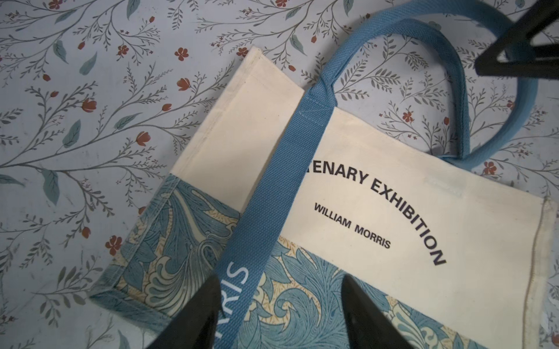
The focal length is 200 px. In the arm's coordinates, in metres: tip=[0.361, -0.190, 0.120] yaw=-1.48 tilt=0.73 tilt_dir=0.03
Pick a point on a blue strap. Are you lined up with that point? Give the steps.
Blue strap: pixel (245, 256)
Spot straight below the gripper: (274, 259)
Error right in the image ≈ -0.025 m
Error up in the image ≈ 0.004 m
Image right, in the arm's axes = (cos(yaw), sin(yaw)) = (cos(-1.48), sin(-1.48)) = (0.091, -0.996)
Image up, in the arm's axes = (-sin(yaw), cos(yaw)) = (0.996, 0.091)
Move = error right × image right + error up × image up = -0.025 × (0.091, -0.996) + 0.004 × (0.996, 0.091) = (0.002, 0.025) m
Target = tip + move = (0.361, -0.190) + (0.002, 0.025) = (0.363, -0.165) m
Distance to move = √(0.002² + 0.025²) = 0.025 m
Lined up (within 0.02 m)? 0.025 ≥ 0.02, so no
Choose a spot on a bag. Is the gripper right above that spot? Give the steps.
Bag: pixel (373, 210)
Spot straight below the gripper: (274, 259)
Error right in the image ≈ 0.097 m
Error up in the image ≈ 0.041 m
Image right, in the arm's axes = (cos(yaw), sin(yaw)) = (cos(-1.48), sin(-1.48)) = (0.091, -0.996)
Image up, in the arm's axes = (-sin(yaw), cos(yaw)) = (0.996, 0.091)
Move = error right × image right + error up × image up = 0.097 × (0.091, -0.996) + 0.041 × (0.996, 0.091) = (0.050, -0.093) m
Target = tip + move = (0.361, -0.190) + (0.050, -0.093) = (0.411, -0.283) m
Distance to move = √(0.050² + (-0.093)²) = 0.106 m
Lined up (within 0.02 m)? 0.106 ≥ 0.02, so no
